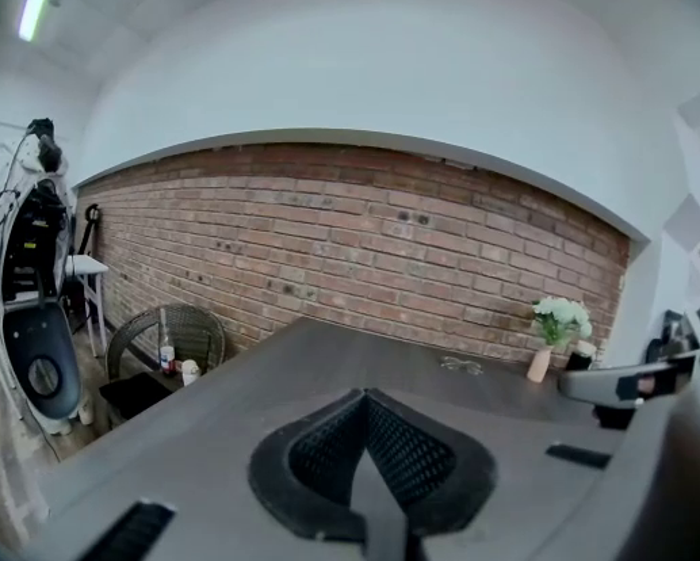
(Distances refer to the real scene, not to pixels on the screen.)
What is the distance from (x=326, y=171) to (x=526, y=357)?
1.07m

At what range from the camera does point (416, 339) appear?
71.2cm

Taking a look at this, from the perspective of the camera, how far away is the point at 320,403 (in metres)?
0.34

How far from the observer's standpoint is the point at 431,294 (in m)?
0.69

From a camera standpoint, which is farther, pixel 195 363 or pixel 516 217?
pixel 195 363

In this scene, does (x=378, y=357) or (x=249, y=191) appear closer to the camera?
(x=378, y=357)

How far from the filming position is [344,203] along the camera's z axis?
2.396ft

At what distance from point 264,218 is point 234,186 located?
243 mm

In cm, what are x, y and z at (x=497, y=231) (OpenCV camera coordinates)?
(52.6, -18.1, 62.3)

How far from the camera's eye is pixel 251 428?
0.25 metres

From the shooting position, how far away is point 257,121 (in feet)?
2.07

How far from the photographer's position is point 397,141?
0.58 metres

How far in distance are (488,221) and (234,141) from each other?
1065 millimetres

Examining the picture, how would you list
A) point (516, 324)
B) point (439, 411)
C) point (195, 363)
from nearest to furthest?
point (439, 411), point (516, 324), point (195, 363)

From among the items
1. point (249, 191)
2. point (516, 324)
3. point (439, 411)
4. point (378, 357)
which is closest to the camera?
point (439, 411)

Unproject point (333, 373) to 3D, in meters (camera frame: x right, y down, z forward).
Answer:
(-0.039, 0.214, 0.448)

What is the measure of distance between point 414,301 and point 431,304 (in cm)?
5.9

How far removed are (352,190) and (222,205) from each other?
613mm

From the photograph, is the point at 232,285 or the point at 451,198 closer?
the point at 451,198

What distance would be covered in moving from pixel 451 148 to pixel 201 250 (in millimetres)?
1134

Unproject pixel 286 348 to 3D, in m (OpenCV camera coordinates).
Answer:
(-0.169, 0.180, 0.516)

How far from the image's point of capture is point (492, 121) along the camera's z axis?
47.0 centimetres

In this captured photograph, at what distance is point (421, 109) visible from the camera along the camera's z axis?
0.52 meters
